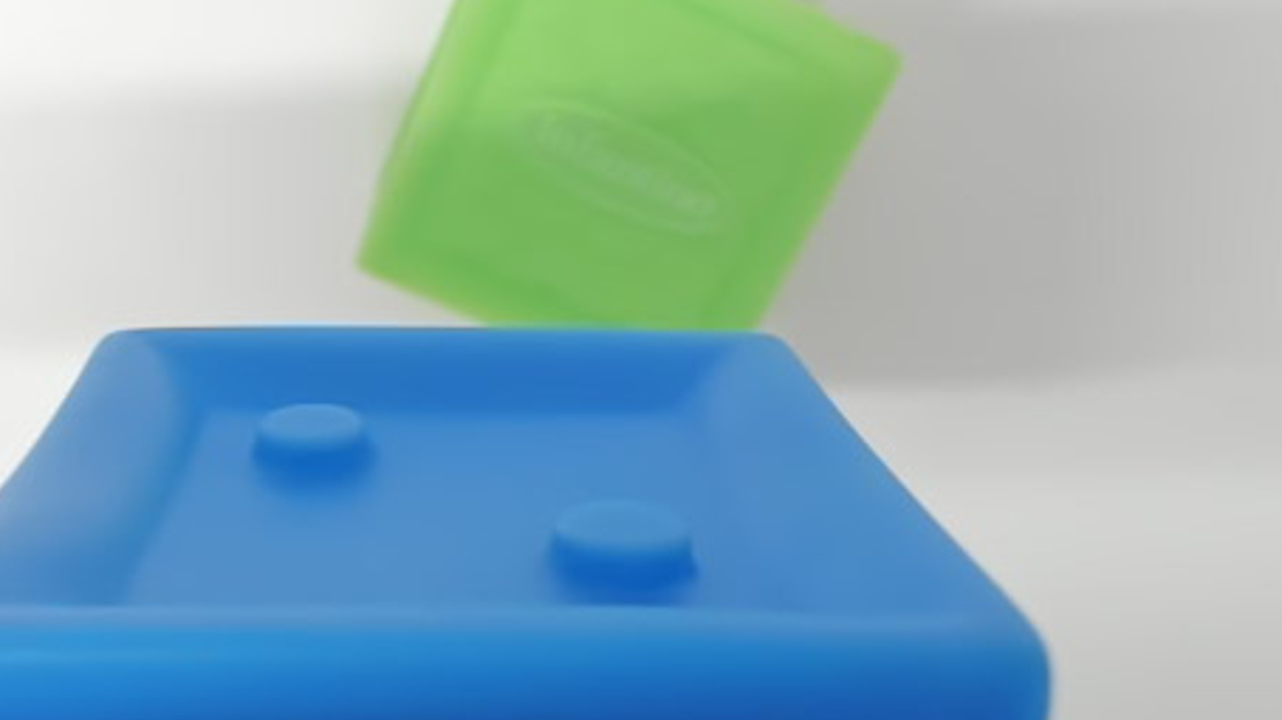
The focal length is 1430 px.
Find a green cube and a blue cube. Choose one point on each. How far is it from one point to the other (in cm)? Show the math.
Green cube: pixel (633, 122), depth ≈ 18.2 cm
Blue cube: pixel (402, 684), depth ≈ 6.7 cm
Difference in the image plane ≈ 5.3 cm
Depth difference = 18.2 - 6.7 = 11.5 cm
Distance = √(difference in the image plane² + depth difference²) = √(5.3² + 11.5²) = 12.7 cm
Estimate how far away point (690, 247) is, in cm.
18.7
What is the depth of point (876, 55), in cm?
18.0
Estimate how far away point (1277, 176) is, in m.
0.24
